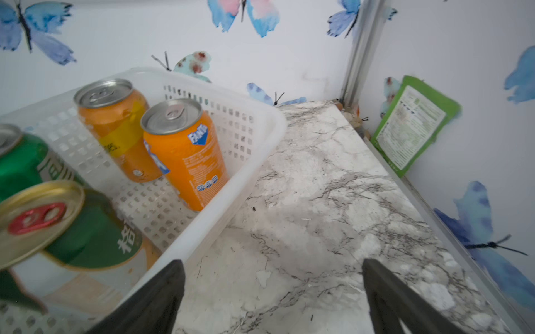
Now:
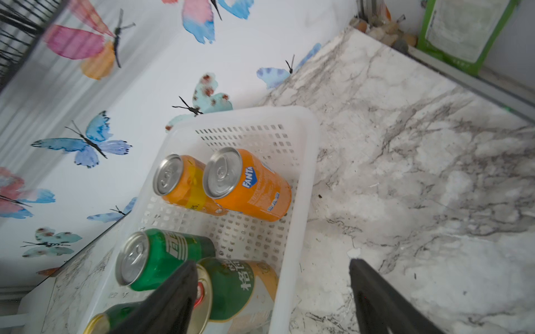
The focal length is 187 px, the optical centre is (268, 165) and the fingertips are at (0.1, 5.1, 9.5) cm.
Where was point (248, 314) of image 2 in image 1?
[105, 284]
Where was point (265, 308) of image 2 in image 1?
[129, 292]
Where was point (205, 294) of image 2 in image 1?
[59, 221]
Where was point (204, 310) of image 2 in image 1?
[42, 236]
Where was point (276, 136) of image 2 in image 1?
[242, 129]
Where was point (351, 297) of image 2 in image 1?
[240, 323]
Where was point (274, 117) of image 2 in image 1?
[249, 108]
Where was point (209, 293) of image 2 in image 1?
[65, 222]
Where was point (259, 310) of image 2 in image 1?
[122, 291]
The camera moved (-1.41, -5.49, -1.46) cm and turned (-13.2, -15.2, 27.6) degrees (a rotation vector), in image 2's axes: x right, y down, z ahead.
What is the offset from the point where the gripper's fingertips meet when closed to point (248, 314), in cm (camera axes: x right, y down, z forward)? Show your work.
Match in image 1: (105, 284)
Lens distortion: small, but non-square pixels can throw off triangulation
Depth ≈ 17.5 cm
Right of the camera ≈ -1.9 cm
Down from the camera ≈ 12.9 cm
From the fingertips = (right, down, depth) − fingertips = (-1.9, 12.9, 17.5) − (0.1, 5.1, 9.5) = (-2.0, 7.8, 8.0) cm
Between the fingers? no
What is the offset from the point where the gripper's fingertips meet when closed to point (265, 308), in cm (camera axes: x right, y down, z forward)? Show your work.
Match in image 1: (129, 292)
Lens distortion: small, but non-square pixels can throw off triangulation
Depth ≈ 19.7 cm
Right of the camera ≈ -0.4 cm
Down from the camera ≈ 14.0 cm
From the fingertips = (right, down, depth) − fingertips = (-0.4, 14.0, 19.7) − (0.1, 5.1, 9.5) = (-0.5, 8.9, 10.2) cm
Between the fingers? no
